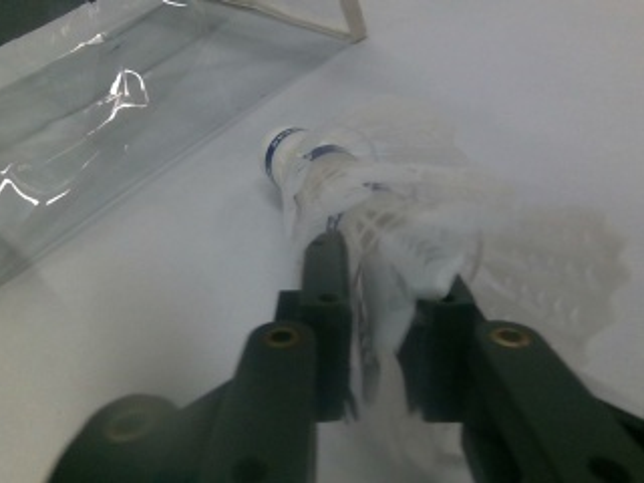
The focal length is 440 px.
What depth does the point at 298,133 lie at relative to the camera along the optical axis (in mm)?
182

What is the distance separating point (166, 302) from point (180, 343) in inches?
0.77

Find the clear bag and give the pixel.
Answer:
(103, 99)

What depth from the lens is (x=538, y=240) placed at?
0.133 metres

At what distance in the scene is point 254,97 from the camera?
23.9 cm

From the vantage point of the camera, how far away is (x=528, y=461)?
0.050 m

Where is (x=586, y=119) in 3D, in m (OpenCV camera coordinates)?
(0.107, -0.049, 0.175)

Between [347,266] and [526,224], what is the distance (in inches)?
3.11

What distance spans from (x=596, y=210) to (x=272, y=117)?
15.1cm

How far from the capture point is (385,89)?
218 millimetres

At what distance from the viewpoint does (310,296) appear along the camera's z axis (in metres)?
0.077

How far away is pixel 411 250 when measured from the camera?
9.1 cm

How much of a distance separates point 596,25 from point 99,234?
0.258 metres

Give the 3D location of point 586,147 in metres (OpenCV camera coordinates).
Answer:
(0.102, -0.036, 0.165)

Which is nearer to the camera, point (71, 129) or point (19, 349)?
point (19, 349)

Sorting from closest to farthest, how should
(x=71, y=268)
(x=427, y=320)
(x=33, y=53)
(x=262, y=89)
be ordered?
(x=427, y=320), (x=71, y=268), (x=262, y=89), (x=33, y=53)

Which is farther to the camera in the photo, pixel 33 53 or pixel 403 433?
pixel 33 53

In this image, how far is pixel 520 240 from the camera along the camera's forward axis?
13.3 cm
